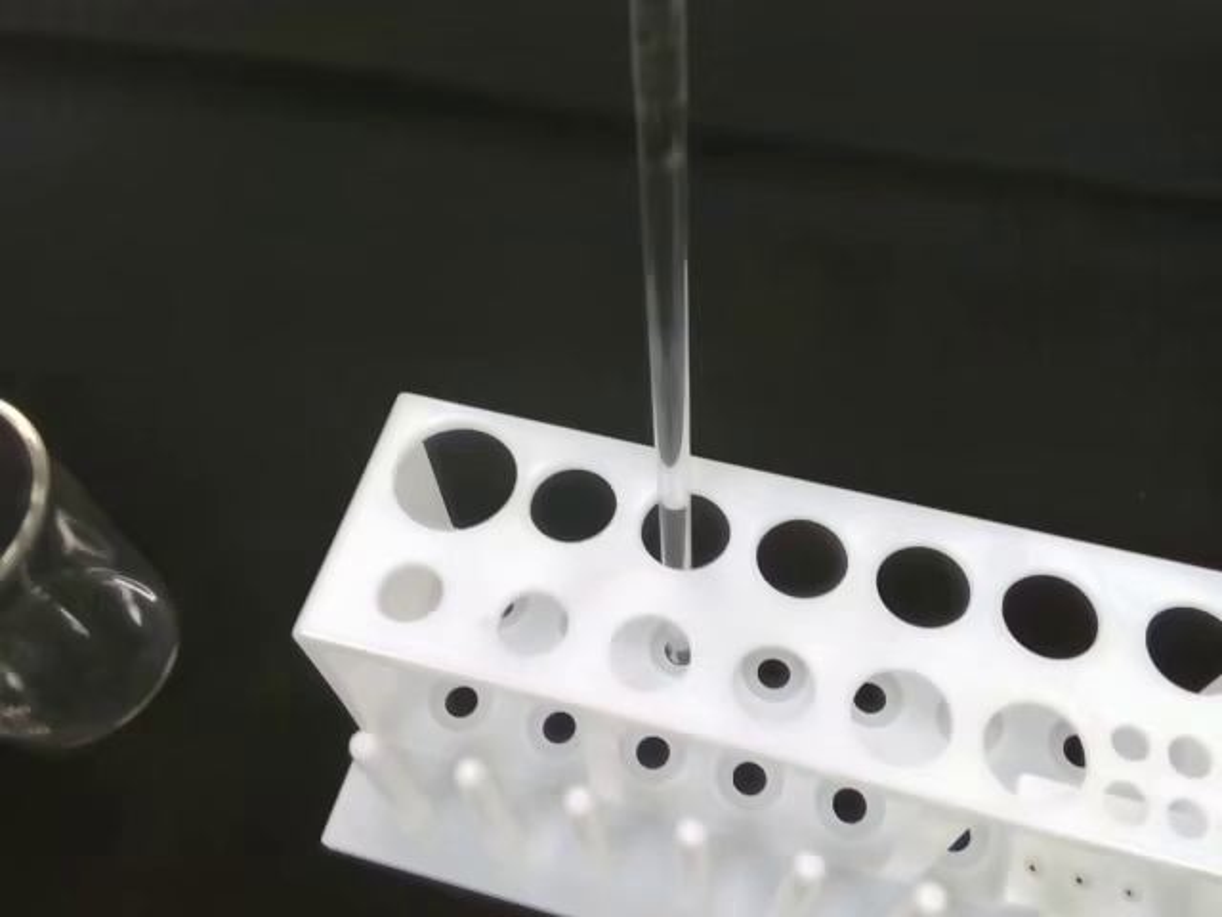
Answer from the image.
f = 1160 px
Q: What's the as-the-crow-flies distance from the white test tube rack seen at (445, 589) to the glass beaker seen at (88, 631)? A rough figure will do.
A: They're about 11 cm apart.
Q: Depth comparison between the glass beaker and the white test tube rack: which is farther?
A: Probably the glass beaker.
